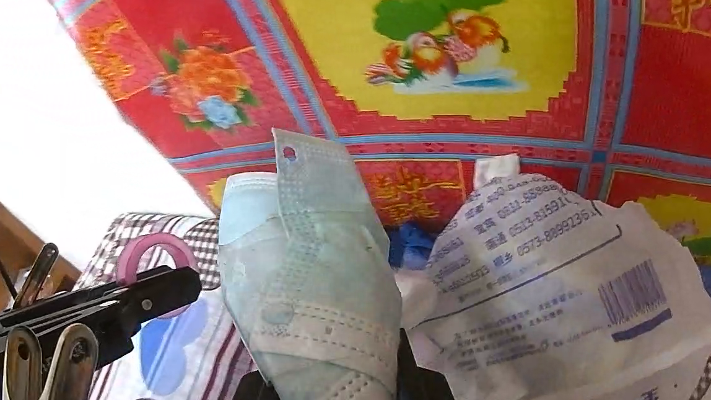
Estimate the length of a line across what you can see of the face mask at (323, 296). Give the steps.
Physical size ≈ 4.8 cm
Opposite edges: (241, 334), (389, 267)
Apparent size = √((389 − 241)² + (334 − 267)²) = 162 px
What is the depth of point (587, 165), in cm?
13.4
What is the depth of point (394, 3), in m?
0.105
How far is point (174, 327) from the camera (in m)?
0.278
